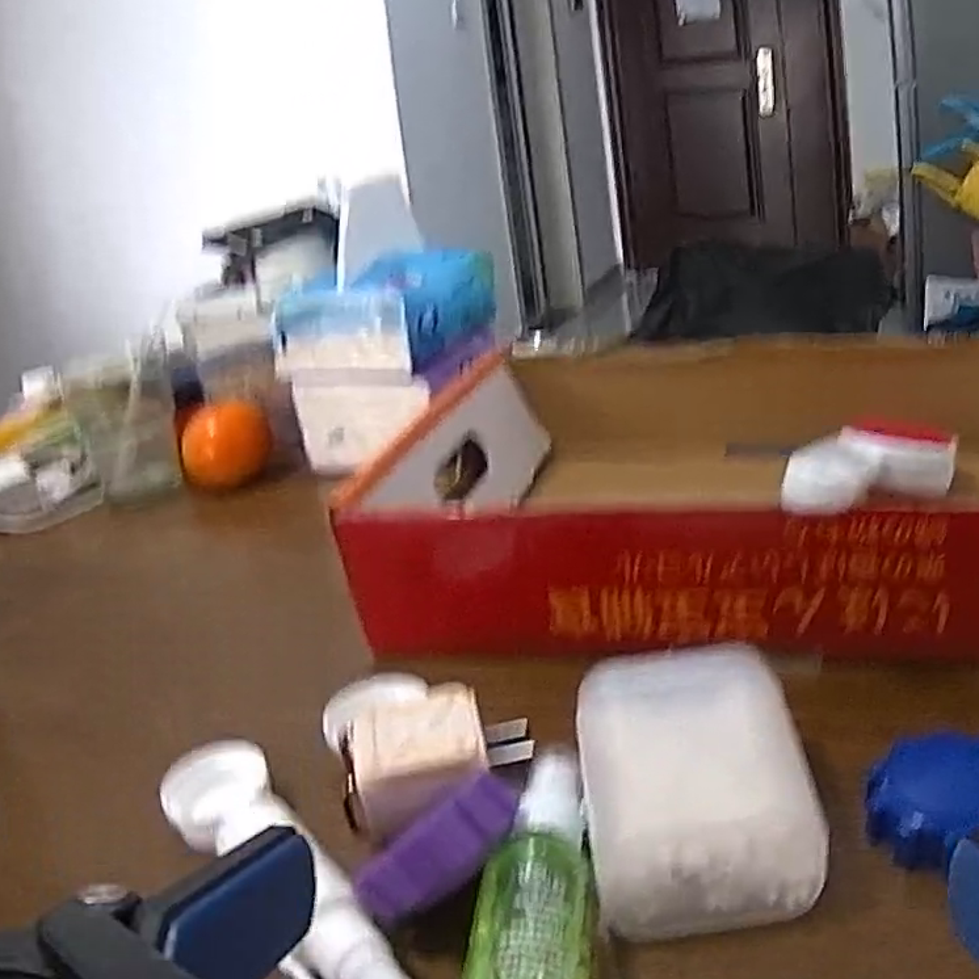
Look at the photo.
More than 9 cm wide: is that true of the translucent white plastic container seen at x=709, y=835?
No.
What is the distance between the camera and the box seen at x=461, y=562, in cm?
37.9 cm.
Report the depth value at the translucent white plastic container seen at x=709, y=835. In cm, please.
25.3 cm.
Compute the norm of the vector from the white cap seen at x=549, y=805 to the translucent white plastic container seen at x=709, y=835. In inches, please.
2.1 in.
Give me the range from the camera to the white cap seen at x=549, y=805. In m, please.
0.281 m.
